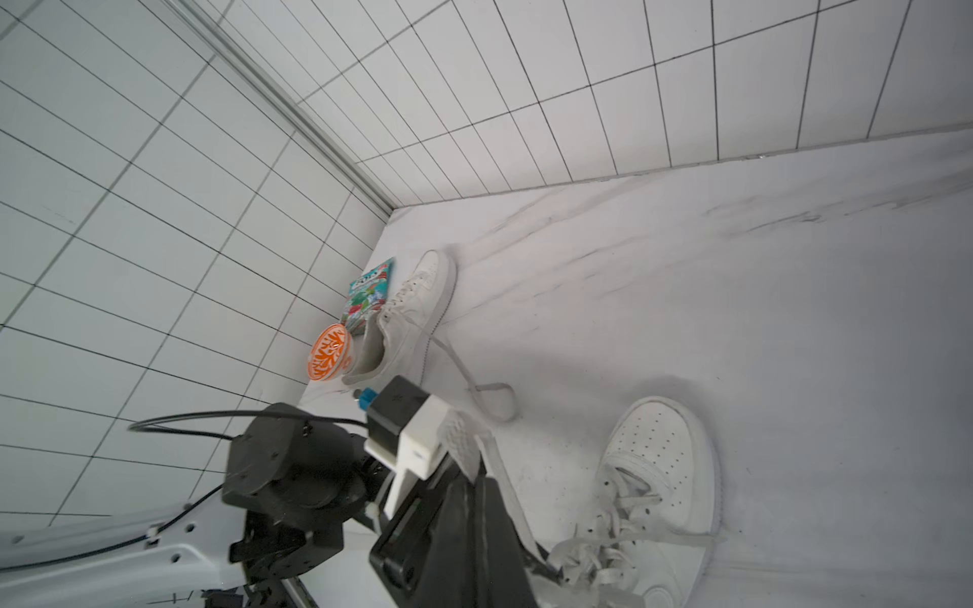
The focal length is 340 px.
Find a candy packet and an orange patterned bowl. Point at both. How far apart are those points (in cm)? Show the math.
Candy packet: pixel (371, 294), depth ≈ 73.2 cm
Orange patterned bowl: pixel (330, 351), depth ≈ 69.2 cm
Offset in the image plane ≈ 13.2 cm
Depth offset = 73.2 - 69.2 = 4.0 cm
Distance = √(offset in the image plane² + depth offset²) = √(13.2² + 4.0²) = 13.8 cm
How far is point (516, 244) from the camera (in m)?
0.587
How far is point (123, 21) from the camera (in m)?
0.550
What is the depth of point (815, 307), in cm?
32.4
